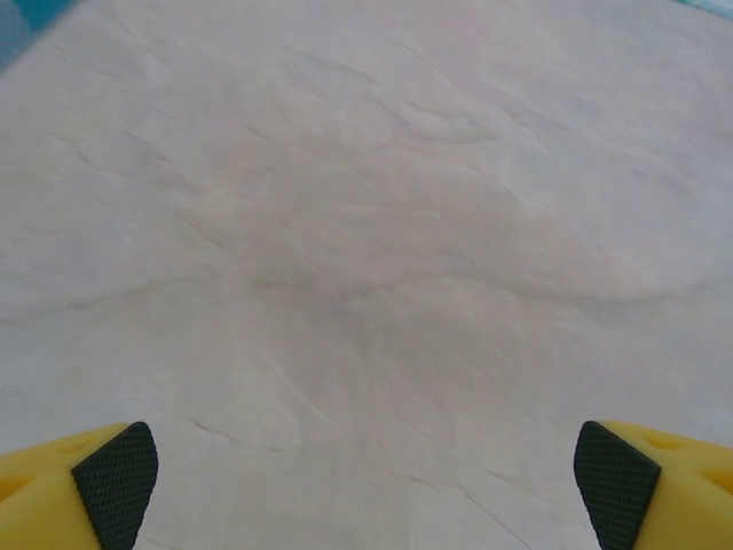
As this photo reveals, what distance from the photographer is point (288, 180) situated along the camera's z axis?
0.953 ft

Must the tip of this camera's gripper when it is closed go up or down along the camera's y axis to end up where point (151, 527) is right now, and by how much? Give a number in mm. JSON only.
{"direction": "down", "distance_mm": 81}

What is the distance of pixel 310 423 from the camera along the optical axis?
0.231m

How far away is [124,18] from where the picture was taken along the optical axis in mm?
335

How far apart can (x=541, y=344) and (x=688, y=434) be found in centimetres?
9.3

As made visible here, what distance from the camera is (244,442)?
0.224 metres

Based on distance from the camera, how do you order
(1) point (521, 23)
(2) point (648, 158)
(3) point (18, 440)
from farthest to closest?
(1) point (521, 23) → (2) point (648, 158) → (3) point (18, 440)

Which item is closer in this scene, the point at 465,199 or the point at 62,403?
the point at 62,403

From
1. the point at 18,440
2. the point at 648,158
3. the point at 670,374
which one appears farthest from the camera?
the point at 648,158

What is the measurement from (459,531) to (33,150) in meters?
0.332

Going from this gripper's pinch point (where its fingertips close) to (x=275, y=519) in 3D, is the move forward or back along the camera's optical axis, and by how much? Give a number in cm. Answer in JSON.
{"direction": "forward", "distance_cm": 11.9}

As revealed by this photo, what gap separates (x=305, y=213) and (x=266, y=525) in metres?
0.172

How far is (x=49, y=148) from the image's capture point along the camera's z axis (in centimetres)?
28.3

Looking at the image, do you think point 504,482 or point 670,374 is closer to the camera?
point 504,482

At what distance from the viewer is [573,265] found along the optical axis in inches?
11.24

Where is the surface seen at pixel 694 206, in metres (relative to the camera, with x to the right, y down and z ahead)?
(0.237, -0.049, 0.315)

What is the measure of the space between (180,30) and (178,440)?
0.964 ft

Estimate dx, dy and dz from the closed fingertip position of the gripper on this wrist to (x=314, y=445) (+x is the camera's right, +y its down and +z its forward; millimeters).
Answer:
(-24, 50, 134)

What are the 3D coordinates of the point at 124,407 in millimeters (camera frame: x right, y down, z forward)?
(-119, 66, 225)

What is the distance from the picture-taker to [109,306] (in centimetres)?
24.5

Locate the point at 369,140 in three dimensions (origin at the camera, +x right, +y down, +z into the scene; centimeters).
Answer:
(0.6, -9.4, 31.1)

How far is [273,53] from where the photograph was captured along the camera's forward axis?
0.335 m

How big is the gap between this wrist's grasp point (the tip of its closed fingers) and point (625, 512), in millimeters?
48

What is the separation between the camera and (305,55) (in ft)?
1.109

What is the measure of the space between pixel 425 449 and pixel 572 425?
3.28 inches

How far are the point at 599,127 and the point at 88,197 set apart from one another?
359 mm
